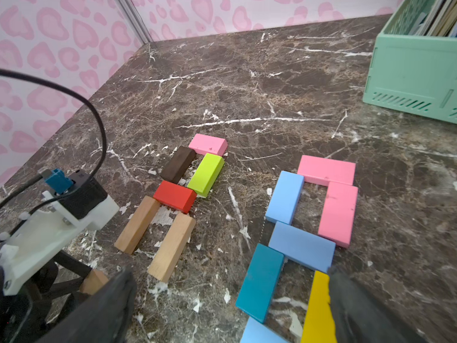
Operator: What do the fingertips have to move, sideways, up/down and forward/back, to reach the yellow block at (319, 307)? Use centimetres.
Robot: 7.6 centimeters to the right, then 9.5 centimeters down, then 4.3 centimeters forward.
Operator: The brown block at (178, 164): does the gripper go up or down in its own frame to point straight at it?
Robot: Down.
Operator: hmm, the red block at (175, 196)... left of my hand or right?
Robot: Left.
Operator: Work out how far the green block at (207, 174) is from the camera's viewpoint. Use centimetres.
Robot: 29.6 centimeters.
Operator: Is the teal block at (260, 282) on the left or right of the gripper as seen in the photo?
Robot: Right.
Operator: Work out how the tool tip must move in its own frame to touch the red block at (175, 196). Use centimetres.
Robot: 8.2 centimeters to the left, then 8.2 centimeters down, then 17.8 centimeters forward.
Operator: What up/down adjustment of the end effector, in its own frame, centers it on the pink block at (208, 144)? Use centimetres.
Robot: 3.2 centimeters down.
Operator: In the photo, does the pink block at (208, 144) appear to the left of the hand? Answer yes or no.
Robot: Yes.
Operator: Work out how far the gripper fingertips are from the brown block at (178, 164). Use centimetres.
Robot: 24.9 centimeters.
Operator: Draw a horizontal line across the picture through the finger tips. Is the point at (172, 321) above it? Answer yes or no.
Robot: No.
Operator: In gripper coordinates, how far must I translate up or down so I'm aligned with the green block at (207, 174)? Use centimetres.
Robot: 5.8 centimeters down.
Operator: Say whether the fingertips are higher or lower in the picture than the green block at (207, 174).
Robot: Lower.
